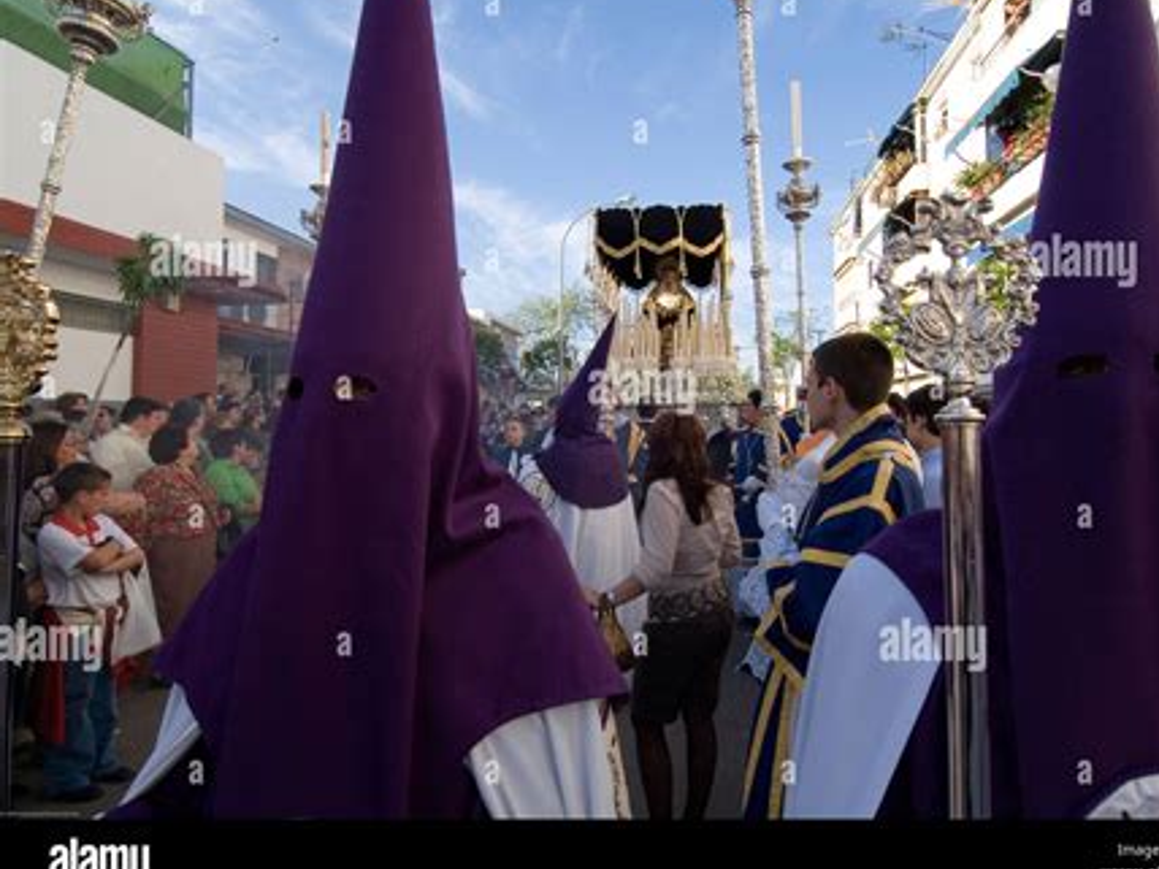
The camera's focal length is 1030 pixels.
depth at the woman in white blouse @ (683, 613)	374.7 centimeters
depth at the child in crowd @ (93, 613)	431.9 centimeters
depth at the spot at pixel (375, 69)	197.6 centimeters
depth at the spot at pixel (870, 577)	189.5 centimeters
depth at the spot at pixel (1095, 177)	177.3 centimeters
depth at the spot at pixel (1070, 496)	174.0 centimeters
